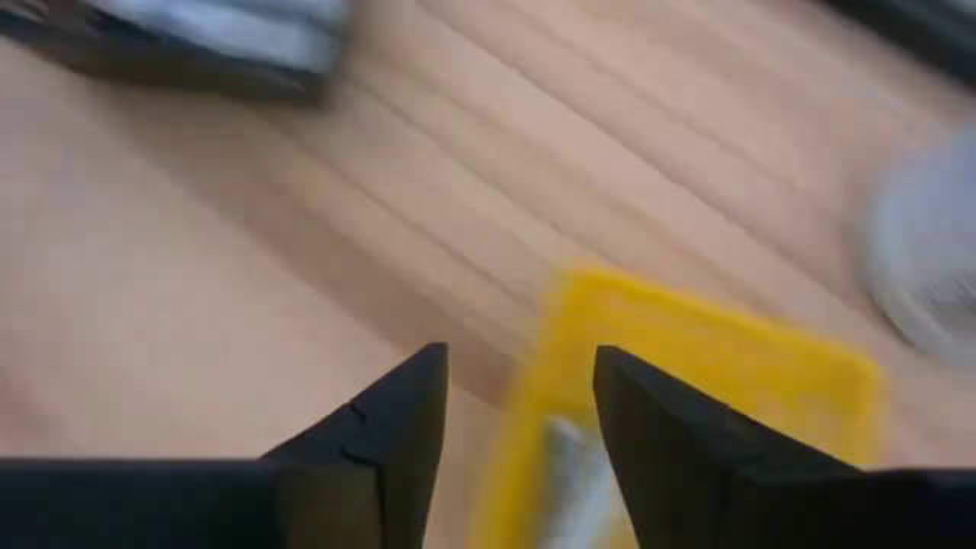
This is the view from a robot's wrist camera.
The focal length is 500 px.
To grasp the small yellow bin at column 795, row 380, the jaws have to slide right.
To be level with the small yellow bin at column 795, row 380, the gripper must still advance 70mm.
